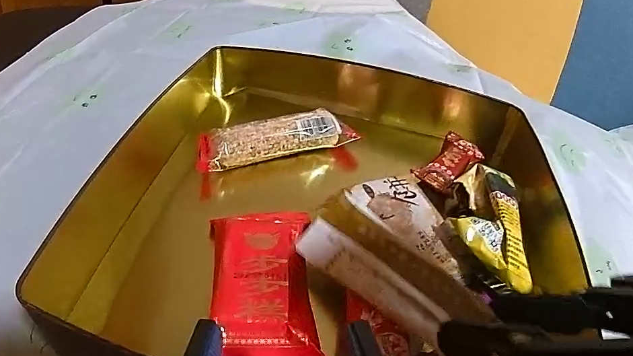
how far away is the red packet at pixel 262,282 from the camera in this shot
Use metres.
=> The red packet at pixel 262,282 lies at roughly 0.212 metres from the camera.
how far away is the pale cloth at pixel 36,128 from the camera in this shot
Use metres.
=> The pale cloth at pixel 36,128 lies at roughly 0.322 metres from the camera.
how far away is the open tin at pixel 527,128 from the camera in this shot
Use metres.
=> The open tin at pixel 527,128 lies at roughly 0.285 metres from the camera.
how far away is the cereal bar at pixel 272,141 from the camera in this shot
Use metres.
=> The cereal bar at pixel 272,141 lies at roughly 0.284 metres from the camera.
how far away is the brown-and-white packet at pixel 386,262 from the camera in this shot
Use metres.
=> The brown-and-white packet at pixel 386,262 lies at roughly 0.202 metres from the camera.
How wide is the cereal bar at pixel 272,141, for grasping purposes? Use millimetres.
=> To grasp the cereal bar at pixel 272,141, the gripper must open about 30 millimetres.
